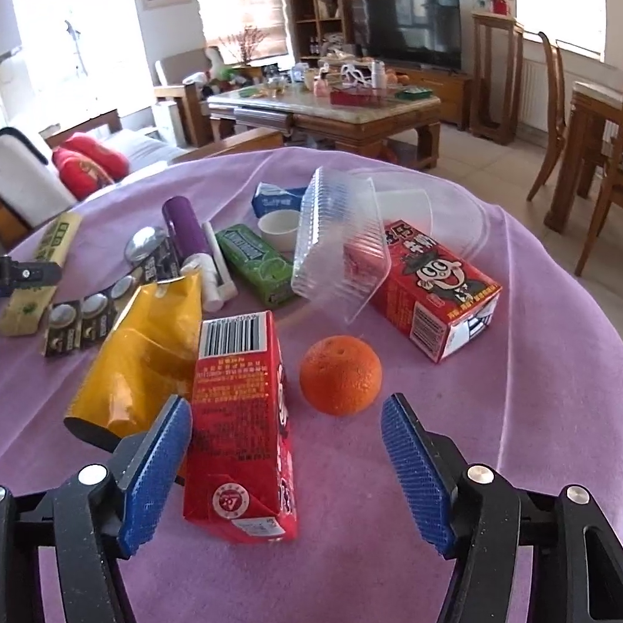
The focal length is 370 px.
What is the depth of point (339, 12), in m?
2.671
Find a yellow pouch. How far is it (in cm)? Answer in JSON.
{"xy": [144, 363], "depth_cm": 14.0}
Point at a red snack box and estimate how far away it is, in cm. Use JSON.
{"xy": [438, 300], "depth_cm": 16.9}
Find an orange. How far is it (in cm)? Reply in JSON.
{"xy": [340, 371], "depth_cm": 15.0}
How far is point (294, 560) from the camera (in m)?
0.121
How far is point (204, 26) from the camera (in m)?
2.615
